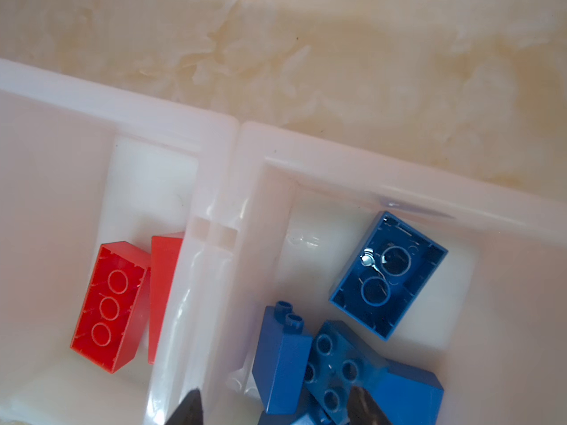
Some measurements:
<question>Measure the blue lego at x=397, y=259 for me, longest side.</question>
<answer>It's 48 millimetres long.</answer>
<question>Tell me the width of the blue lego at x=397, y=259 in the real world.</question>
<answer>It measures about 33 millimetres.</answer>
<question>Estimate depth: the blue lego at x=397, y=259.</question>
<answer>I'd say 141 millimetres.</answer>
